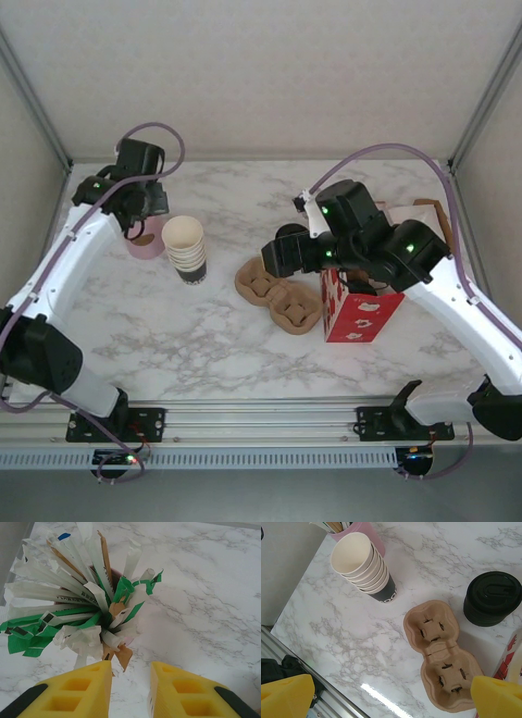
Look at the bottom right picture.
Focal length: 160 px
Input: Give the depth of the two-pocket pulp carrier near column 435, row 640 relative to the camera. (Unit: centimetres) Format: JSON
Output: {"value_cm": 34.7}
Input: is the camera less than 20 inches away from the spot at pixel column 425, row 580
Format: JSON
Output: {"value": true}
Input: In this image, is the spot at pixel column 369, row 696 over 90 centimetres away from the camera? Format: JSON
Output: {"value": false}
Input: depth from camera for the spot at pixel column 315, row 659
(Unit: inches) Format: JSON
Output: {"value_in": 19.8}
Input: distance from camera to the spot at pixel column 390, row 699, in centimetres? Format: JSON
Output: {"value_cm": 39.1}
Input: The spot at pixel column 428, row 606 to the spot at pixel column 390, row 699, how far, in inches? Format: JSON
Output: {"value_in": 9.5}
